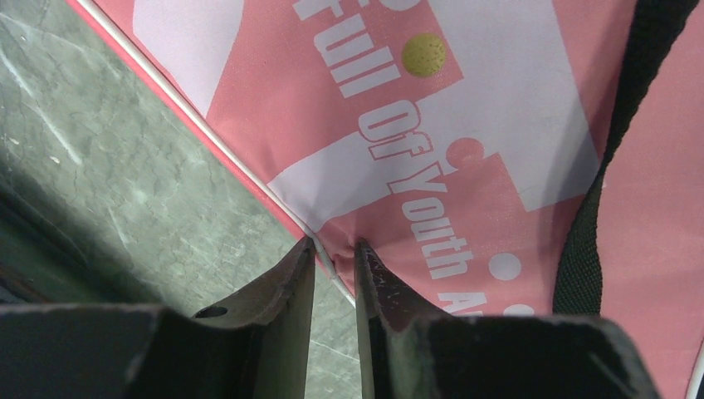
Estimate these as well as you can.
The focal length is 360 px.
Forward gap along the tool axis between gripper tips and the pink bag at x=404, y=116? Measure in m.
It's 0.011 m.
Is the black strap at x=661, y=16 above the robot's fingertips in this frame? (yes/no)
Yes.
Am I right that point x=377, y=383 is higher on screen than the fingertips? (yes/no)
No.
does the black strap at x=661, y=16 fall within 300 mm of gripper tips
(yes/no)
Yes.
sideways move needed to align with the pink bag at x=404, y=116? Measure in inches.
0.9 in to the right.
